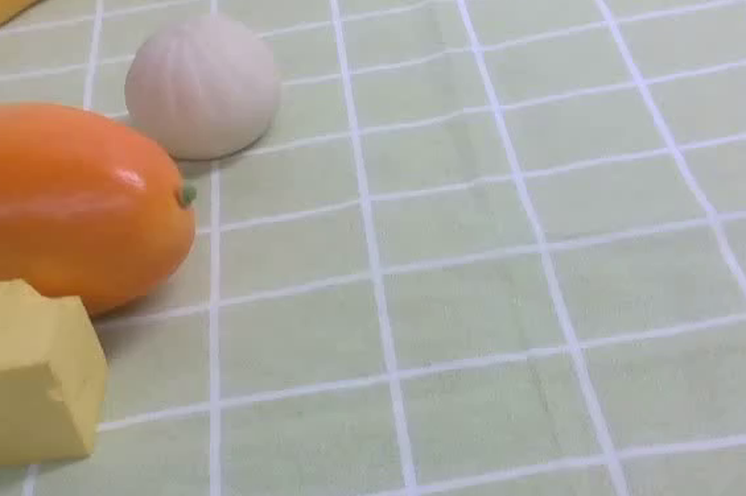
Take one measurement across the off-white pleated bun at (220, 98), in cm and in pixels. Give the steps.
Physical size ≈ 5.0 cm
Opposite edges: (144, 42), (266, 133)
Size in pixels = √((266 - 144)² + (133 - 42)²) = 152 px
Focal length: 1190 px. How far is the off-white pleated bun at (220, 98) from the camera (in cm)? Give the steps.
Distance from the camera = focal length · physical size / size in pixels = 1190 · 5.0 / 152 = 39.1 cm
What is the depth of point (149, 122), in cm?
40.1
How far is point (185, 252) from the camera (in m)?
0.35
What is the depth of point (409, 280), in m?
0.35
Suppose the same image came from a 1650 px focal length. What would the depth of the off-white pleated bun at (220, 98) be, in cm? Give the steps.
Distance from the camera = focal length · physical size / size in pixels = 1650 · 5.0 / 152 = 54.3 cm
